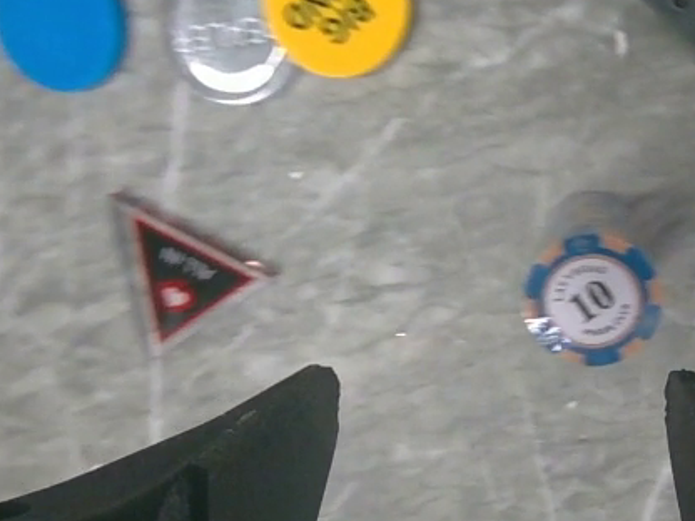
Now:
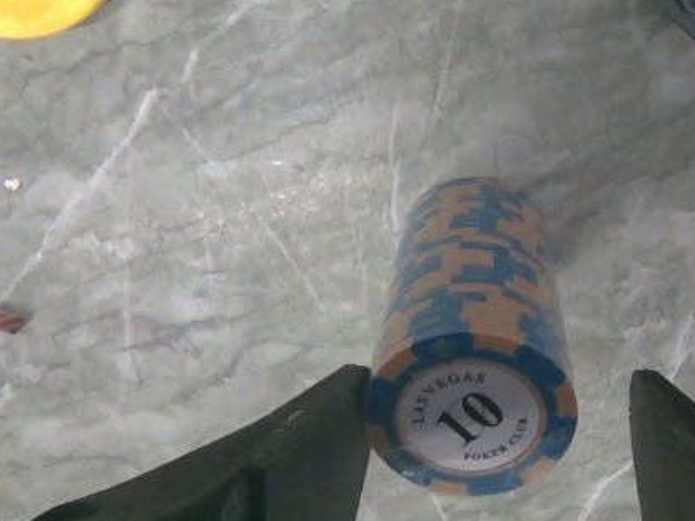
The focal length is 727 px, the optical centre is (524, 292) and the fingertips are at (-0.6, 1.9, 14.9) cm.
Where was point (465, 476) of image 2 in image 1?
[585, 347]
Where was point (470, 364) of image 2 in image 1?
[595, 258]
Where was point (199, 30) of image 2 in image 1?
[436, 82]
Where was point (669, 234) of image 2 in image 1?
out of view
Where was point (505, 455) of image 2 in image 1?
[611, 332]
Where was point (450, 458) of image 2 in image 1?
[576, 332]
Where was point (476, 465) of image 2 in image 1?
[592, 339]
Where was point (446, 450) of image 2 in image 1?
[574, 324]
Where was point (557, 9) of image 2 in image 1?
[662, 81]
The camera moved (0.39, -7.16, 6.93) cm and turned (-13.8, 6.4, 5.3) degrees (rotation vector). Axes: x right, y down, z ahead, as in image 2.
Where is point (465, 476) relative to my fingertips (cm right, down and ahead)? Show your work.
Match in image 1: (585, 347)
Lens distortion: small
With the camera's turn undone = (585, 347) rotated by (13.8, -6.4, -5.3) degrees = (500, 169)
Shift in y = 169 - 476 = -307 px
Pixels from centre = 169 - 292 = -123 px
Depth = (focal length × move down - pixels from centre × move ahead) / shift = (727 × (-7.16) - (-123) × 6.93) / (-307) = (-5205.32 - (-852.39)) / (-307) = -4352.93 / (-307) = 14.2 cm
Right of the camera = (x - centre x) × depth / focal length = (465 - 524) × 14.2 / 727 = -1.2 cm
Down from the camera = (y - centre y) × depth / focal length = (476 - 292) × 14.2 / 727 = 3.6 cm
Offset = (right, down, depth) - fingertips = (-1.2, 3.6, 14.2) - (-0.6, 1.9, 14.9) = (-0.6, 1.7, -0.7) cm
Between the fingers? yes
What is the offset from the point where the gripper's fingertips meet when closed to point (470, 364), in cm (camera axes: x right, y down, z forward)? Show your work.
Match in image 1: (595, 258)
Lens distortion: small
With the camera's turn undone = (595, 258) rotated by (13.8, -6.4, -5.3) degrees = (503, 75)
Shift in y = 75 - 364 = -289 px
Pixels from centre = 75 - 292 = -217 px
Depth = (focal length × move down - pixels from centre × move ahead) / shift = (727 × (-7.16) - (-217) × 6.93) / (-289) = (-5205.32 - (-1503.81)) / (-289) = -3701.51 / (-289) = 12.8 cm
Right of the camera = (x - centre x) × depth / focal length = (470 - 524) × 12.8 / 727 = -1.0 cm
Down from the camera = (y - centre y) × depth / focal length = (364 - 292) × 12.8 / 727 = 1.3 cm
Offset = (right, down, depth) - fingertips = (-1.0, 1.3, 12.8) - (-0.6, 1.9, 14.9) = (-0.4, -0.6, -2.1) cm
Between the fingers? no
